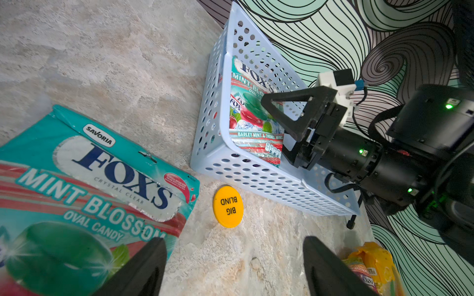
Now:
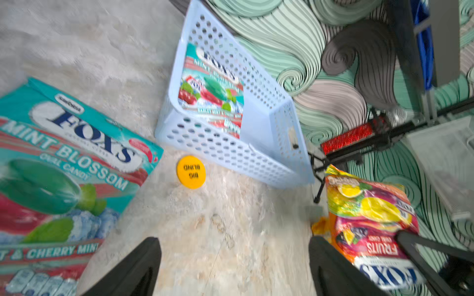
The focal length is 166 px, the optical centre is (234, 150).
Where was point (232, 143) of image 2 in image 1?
[279, 177]
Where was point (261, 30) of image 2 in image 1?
[297, 36]
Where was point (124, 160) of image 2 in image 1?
[160, 205]
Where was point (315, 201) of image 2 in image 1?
[349, 226]
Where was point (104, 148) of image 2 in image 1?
[139, 193]
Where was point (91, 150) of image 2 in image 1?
[124, 198]
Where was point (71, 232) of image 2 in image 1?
out of view
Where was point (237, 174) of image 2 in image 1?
[273, 202]
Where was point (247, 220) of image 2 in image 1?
[286, 260]
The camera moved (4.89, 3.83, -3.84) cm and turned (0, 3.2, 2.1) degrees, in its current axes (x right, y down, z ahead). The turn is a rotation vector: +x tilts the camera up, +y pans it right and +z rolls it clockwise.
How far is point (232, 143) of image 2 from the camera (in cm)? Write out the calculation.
In image 1: (279, 177)
Lens distortion: small
Corrected for the turn = (279, 177) rotated by (0, -3.2, -2.1) degrees = (270, 175)
Shift in x = 270 - 232 = 38 px
Pixels from centre = 270 - 234 = 36 px
Depth = (focal length * move right - pixels from centre * move ahead) / shift = (166 * 4.89 - 36 * (-3.84)) / 38 = (811.74 - (-138.24)) / 38 = 949.98 / 38 = 25.0 cm
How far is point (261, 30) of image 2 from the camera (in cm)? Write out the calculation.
In image 1: (297, 36)
Lens distortion: small, but non-square pixels can throw off triangulation
Depth by eye: about 46.7 cm
